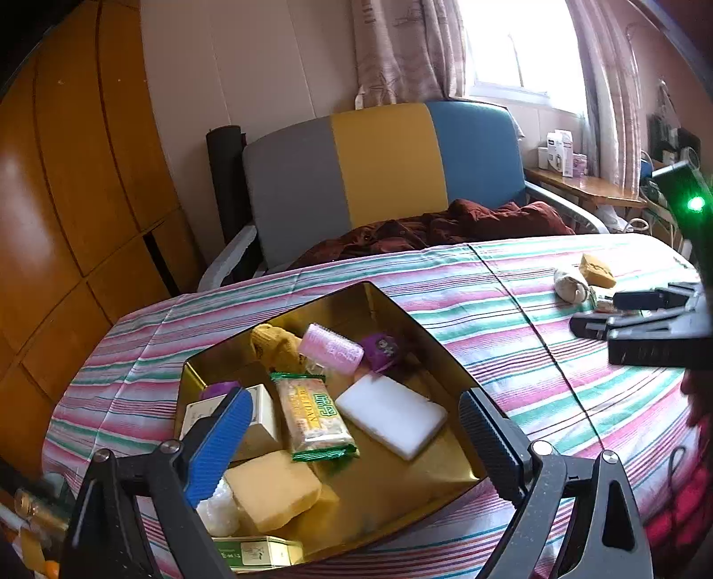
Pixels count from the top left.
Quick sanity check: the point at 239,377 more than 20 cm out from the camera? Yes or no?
yes
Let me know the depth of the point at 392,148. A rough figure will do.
88 cm
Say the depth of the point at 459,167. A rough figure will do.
88 cm
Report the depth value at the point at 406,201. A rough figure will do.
95 cm
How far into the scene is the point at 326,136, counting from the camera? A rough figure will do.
88 cm
